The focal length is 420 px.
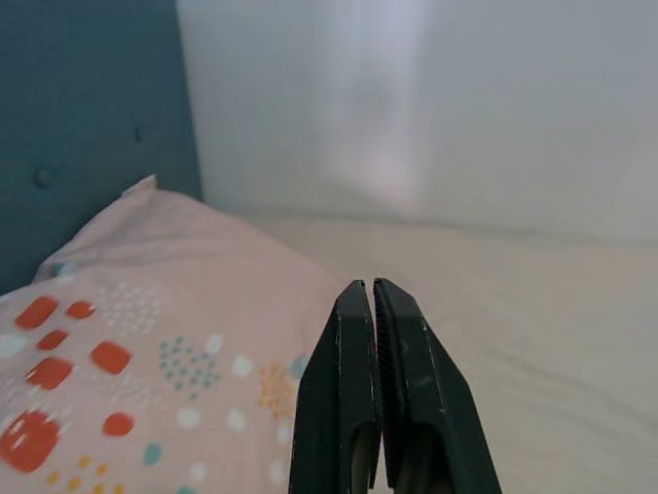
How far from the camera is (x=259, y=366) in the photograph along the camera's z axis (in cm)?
43.0

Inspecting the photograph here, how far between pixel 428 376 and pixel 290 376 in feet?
1.323

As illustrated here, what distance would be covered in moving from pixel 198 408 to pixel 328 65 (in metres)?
0.689

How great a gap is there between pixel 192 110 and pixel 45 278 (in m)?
0.532

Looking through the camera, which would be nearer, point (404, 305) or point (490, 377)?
point (404, 305)

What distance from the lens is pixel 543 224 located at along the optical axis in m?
0.937

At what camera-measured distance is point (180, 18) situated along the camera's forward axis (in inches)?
31.20

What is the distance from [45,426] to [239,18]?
758 millimetres

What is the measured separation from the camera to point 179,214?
1.926 ft

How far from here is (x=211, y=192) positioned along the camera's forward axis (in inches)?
37.89

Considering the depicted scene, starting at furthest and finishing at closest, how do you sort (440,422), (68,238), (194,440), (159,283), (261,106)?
(261,106) → (68,238) → (159,283) → (194,440) → (440,422)

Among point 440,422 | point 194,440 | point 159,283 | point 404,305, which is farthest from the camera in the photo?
point 159,283

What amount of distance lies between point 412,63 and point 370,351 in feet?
2.743

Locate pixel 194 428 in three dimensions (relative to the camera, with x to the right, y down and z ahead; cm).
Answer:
(-11.6, 15.8, 35.3)

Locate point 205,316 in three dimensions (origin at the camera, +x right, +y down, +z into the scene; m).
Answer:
(-0.130, 0.076, 0.430)

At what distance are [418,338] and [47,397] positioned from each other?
1.102ft

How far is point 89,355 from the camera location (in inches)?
13.69

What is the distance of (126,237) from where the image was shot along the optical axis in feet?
1.684

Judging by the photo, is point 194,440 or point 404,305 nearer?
point 404,305

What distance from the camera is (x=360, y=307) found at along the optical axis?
0.092 meters

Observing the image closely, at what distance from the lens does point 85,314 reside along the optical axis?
380 millimetres

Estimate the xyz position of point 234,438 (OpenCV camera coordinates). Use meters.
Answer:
(-0.085, 0.174, 0.367)

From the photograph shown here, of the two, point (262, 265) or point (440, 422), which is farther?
point (262, 265)
